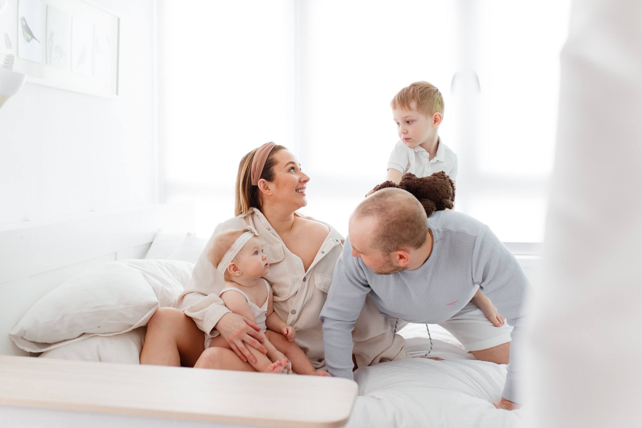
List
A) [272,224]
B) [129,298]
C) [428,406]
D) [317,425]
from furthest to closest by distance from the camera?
1. [272,224]
2. [129,298]
3. [428,406]
4. [317,425]

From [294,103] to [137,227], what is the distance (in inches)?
55.7

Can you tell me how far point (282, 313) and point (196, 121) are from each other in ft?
6.57

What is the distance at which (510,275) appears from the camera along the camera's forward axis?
50.8 inches

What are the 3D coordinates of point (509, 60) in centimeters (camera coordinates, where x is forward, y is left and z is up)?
(279, -114, 93)

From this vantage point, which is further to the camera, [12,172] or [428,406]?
[12,172]

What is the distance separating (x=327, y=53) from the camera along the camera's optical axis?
3039mm

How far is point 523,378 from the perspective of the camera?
250 millimetres

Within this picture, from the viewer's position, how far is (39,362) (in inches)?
38.3

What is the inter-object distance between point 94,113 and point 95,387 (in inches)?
70.3

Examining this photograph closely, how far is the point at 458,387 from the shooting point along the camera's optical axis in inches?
50.8

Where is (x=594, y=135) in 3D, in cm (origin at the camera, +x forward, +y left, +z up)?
(22, -13, 4)

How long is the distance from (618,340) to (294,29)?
3159mm

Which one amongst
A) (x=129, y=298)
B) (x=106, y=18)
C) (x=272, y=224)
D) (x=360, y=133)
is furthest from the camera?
(x=360, y=133)

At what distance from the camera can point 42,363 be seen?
3.17 feet

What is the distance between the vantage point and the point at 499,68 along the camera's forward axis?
2.80 metres

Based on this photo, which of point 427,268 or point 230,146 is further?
point 230,146

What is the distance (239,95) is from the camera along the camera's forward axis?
123 inches

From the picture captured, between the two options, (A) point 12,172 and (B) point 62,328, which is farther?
(A) point 12,172

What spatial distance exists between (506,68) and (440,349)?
1.90 metres

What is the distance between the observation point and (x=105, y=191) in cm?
238

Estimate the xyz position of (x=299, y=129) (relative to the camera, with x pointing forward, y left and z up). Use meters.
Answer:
(3.09, 0.15, 0.56)

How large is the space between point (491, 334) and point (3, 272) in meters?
1.58
